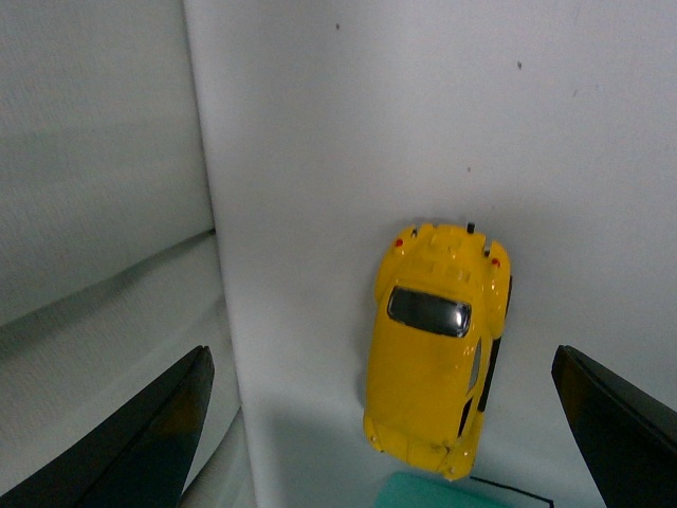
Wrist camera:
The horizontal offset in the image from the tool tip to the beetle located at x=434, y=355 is 2 centimetres right.
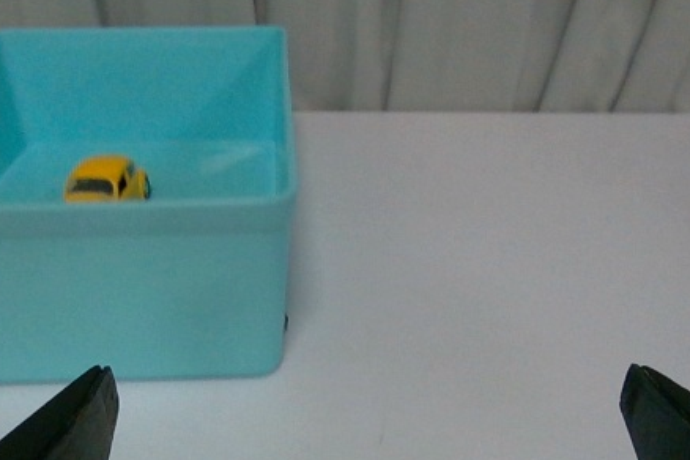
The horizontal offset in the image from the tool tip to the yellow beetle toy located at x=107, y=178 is 15 centimetres left.
